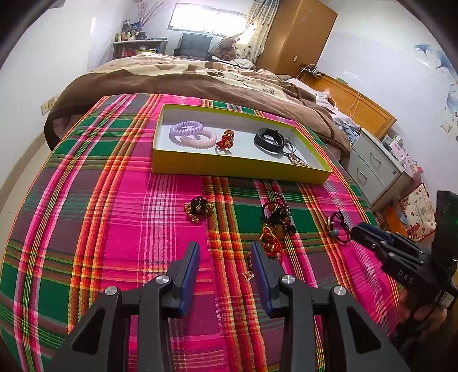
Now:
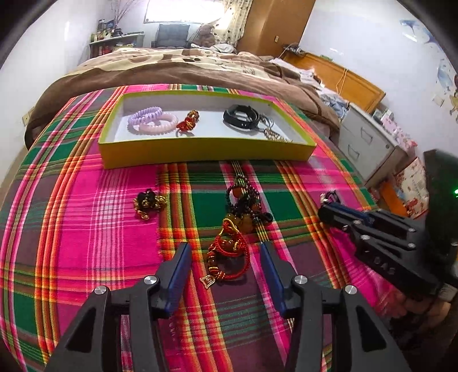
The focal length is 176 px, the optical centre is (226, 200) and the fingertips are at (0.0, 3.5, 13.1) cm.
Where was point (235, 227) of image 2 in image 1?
[272, 233]
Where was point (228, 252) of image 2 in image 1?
[267, 253]
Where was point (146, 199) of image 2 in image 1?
[199, 205]
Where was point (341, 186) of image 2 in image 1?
[350, 208]
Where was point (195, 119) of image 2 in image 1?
[231, 138]
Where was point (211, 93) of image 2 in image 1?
[243, 115]
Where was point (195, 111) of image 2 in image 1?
[231, 130]
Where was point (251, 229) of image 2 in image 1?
[282, 237]
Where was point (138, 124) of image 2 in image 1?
[180, 136]
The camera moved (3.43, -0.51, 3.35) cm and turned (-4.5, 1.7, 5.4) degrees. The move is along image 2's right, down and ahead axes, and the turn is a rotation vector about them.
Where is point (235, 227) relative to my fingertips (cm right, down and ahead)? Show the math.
In image 1: (272, 233)
Lens distortion: small
With the camera's turn undone = (272, 233) rotated by (4.5, -1.7, -5.4) degrees = (268, 215)
Shift in x = 268 - 235 = 33 px
Pixels from centre = 268 - 226 = 42 px
Depth = (focal length · move right - pixels from centre · move ahead) / shift = (176 · 3.43 - 42 · 3.35) / 33 = (603.68 - 140.7) / 33 = 462.98 / 33 = 14.0 cm
Right of the camera = (x - centre x) · depth / focal length = (235 - 226) · 14.0 / 176 = 0.7 cm
Down from the camera = (y - centre y) · depth / focal length = (227 - 200) · 14.0 / 176 = 2.1 cm
Offset = (right, down, depth) - fingertips = (0.7, 2.1, 14.0) - (0.0, 3.5, 13.1) = (0.7, -1.4, 0.9) cm
Would the fingertips close on that exact spot? maybe
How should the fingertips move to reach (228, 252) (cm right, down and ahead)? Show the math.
In image 1: (267, 253)
Lens distortion: small
With the camera's turn undone = (267, 253) rotated by (4.5, -1.7, -5.4) degrees = (265, 234)
Shift in x = 265 - 228 = 37 px
Pixels from centre = 265 - 226 = 39 px
Depth = (focal length · move right - pixels from centre · move ahead) / shift = (176 · 3.43 - 39 · 3.35) / 37 = (603.68 - 130.65) / 37 = 473.03 / 37 = 12.8 cm
Right of the camera = (x - centre x) · depth / focal length = (228 - 226) · 12.8 / 176 = 0.1 cm
Down from the camera = (y - centre y) · depth / focal length = (252 - 200) · 12.8 / 176 = 3.8 cm
Offset = (right, down, depth) - fingertips = (0.1, 3.8, 12.8) - (0.0, 3.5, 13.1) = (0.1, 0.3, -0.3) cm
Would the fingertips close on that exact spot? yes
